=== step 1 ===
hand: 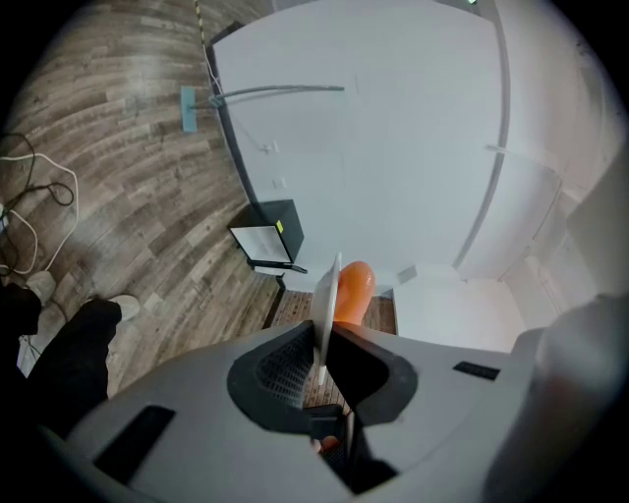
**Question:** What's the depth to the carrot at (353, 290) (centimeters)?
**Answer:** 11

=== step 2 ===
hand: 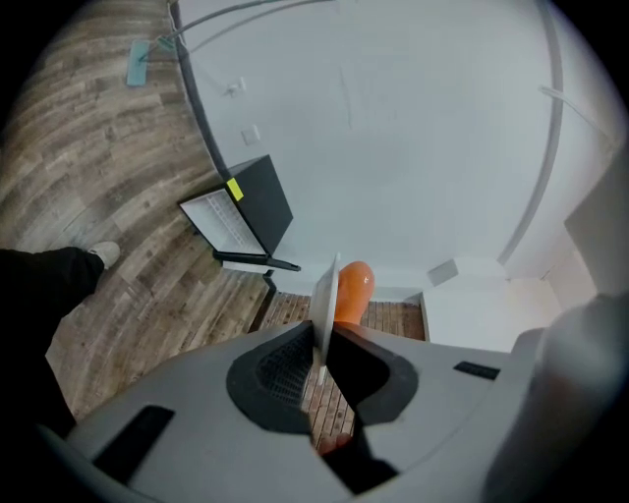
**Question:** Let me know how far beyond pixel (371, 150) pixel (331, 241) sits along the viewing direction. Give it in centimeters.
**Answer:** 46

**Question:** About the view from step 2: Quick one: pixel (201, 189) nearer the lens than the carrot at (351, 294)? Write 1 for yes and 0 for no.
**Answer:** 0

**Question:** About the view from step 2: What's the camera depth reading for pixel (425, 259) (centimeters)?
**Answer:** 95

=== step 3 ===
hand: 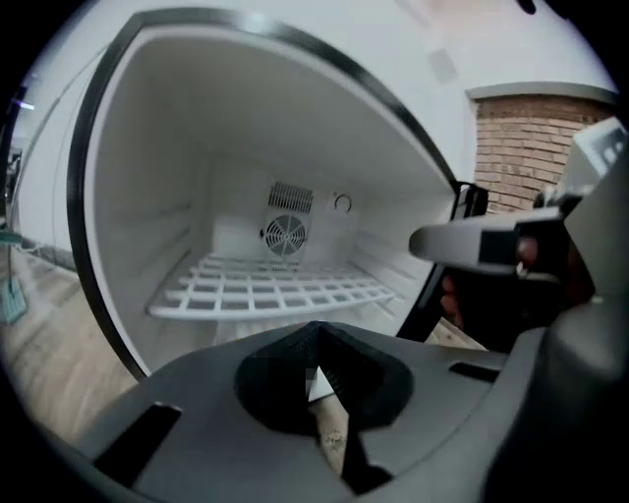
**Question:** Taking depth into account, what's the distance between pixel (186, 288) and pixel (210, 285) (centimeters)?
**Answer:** 3

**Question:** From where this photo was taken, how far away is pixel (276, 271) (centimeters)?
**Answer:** 25

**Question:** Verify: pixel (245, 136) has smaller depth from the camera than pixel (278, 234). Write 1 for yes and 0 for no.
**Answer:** 1

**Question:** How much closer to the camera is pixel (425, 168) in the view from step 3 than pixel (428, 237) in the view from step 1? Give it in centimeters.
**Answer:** 103

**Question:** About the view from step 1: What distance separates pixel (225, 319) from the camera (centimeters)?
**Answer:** 107

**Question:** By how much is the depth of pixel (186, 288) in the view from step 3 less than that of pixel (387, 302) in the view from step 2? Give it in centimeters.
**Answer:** 101

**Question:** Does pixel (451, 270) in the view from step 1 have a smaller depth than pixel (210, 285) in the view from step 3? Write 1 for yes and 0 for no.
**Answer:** 0

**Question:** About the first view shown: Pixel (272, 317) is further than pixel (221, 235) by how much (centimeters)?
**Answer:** 58

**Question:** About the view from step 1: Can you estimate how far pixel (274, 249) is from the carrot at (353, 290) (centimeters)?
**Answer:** 125

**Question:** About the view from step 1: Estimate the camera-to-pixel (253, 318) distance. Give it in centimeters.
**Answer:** 141

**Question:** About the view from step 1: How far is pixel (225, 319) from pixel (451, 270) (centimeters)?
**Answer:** 227

